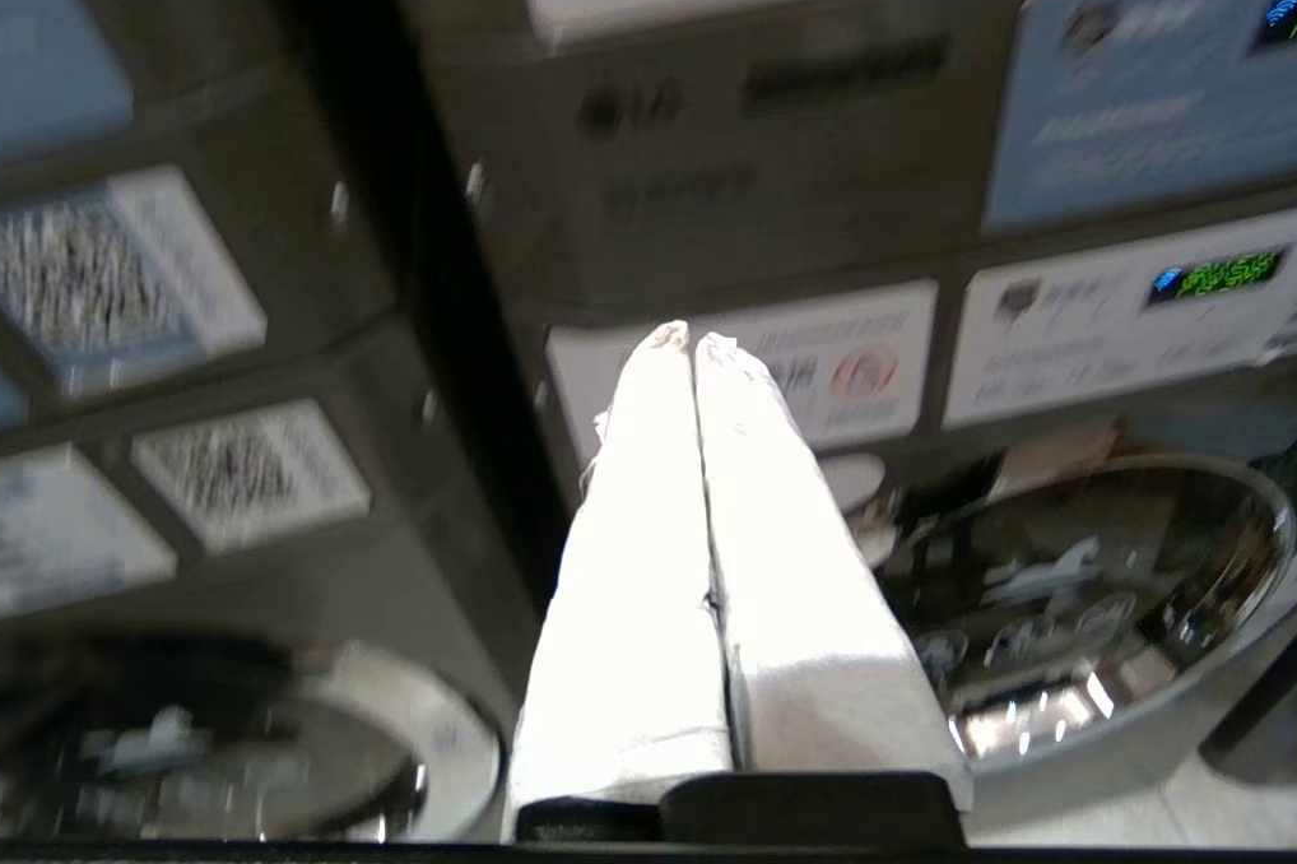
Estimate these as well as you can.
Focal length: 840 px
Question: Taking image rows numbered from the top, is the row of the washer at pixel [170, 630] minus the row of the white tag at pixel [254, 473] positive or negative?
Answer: Positive.

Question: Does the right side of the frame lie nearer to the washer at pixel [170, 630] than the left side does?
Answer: No.

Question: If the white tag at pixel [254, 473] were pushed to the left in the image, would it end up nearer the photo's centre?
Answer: No.

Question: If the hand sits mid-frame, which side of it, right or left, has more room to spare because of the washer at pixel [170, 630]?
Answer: Right.

